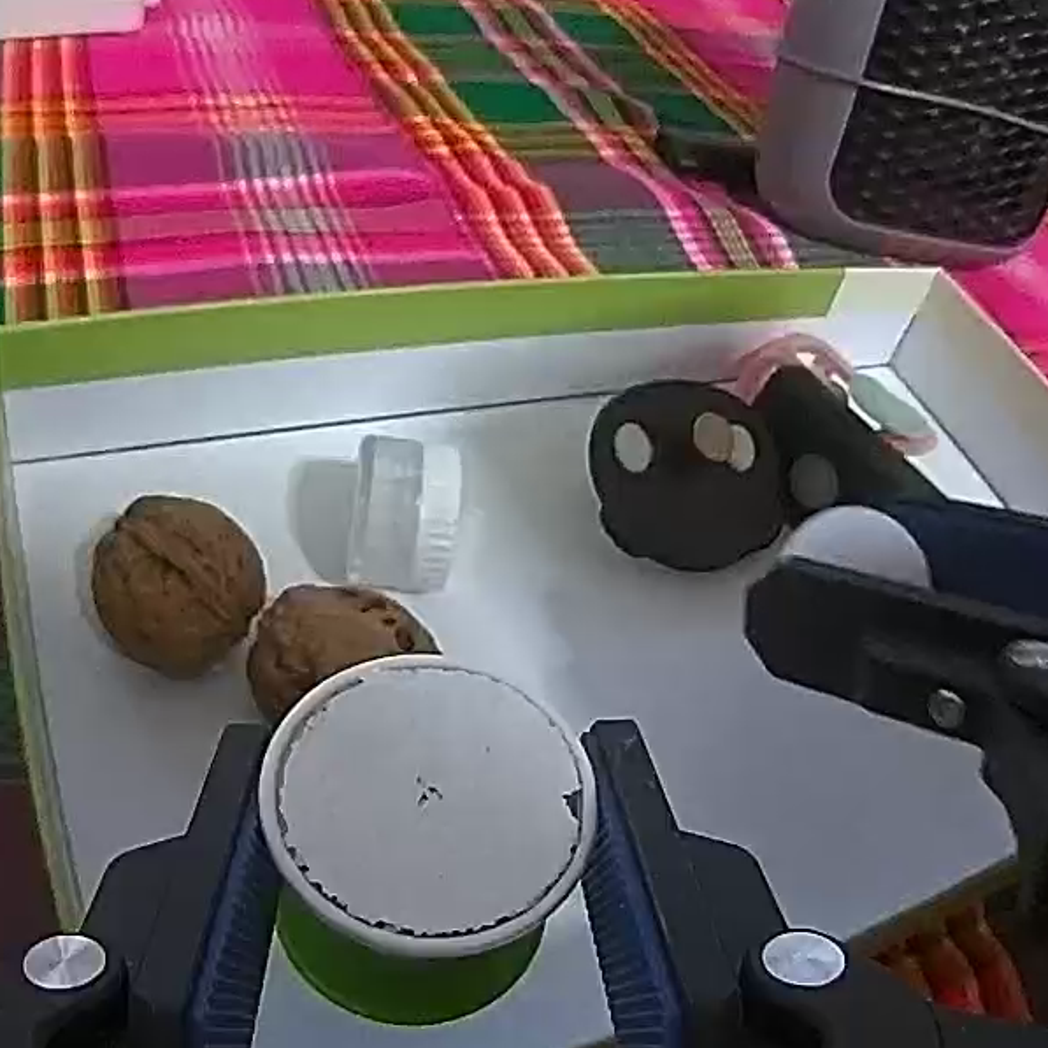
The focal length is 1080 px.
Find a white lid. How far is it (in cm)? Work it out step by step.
Location: (425, 810)
Endpoints: (262, 805), (594, 805)
Size in the image = 594 − 262 = 332 px
Real size ≈ 3.3 cm
Distance = focal length × real size / size in the image = 1080 × 3.3 / 332 = 10.7 cm
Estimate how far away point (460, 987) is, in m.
0.11
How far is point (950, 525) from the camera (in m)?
0.16
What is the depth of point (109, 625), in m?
0.17
